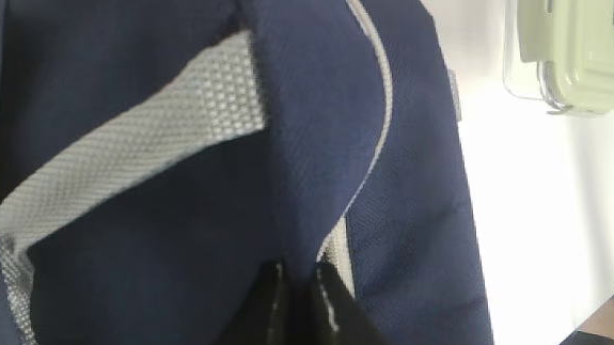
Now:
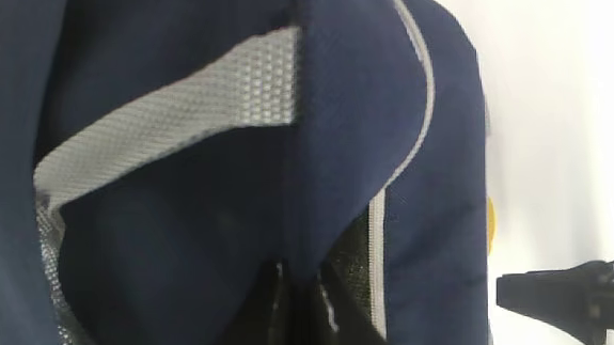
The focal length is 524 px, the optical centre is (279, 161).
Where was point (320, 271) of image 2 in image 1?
on the gripper
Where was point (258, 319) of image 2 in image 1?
on the gripper
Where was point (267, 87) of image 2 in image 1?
moved
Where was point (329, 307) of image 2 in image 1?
on the gripper
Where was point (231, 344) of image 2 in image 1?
on the gripper
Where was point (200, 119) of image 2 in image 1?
moved
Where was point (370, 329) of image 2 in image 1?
on the gripper
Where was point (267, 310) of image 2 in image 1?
on the gripper
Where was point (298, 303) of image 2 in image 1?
on the gripper
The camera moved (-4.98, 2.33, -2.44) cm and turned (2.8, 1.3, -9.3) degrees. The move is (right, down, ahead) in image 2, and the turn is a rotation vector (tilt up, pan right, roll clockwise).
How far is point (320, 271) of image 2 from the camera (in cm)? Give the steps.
Match in image 1: it moves with the camera, so can't triangulate
Estimated depth ≈ 10.8 cm
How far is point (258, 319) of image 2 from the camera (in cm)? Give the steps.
Match in image 1: it moves with the camera, so can't triangulate
Estimated depth ≈ 9.0 cm
